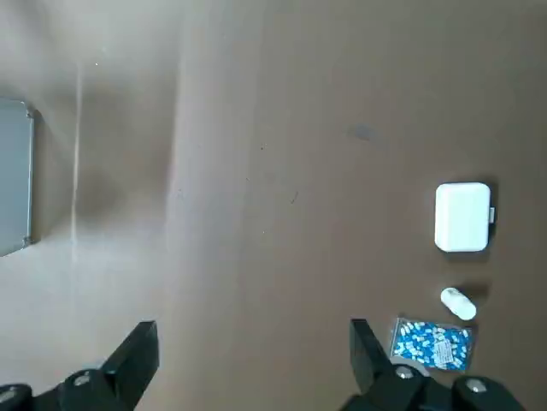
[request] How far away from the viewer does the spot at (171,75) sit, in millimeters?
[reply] 530 millimeters.
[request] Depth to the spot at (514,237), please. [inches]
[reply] 21.6 inches.
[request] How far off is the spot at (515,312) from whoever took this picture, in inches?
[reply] 22.5 inches.
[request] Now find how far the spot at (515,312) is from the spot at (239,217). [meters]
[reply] 0.506 meters.
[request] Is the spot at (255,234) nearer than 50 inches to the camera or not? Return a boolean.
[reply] True
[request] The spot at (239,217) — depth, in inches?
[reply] 22.2 inches.
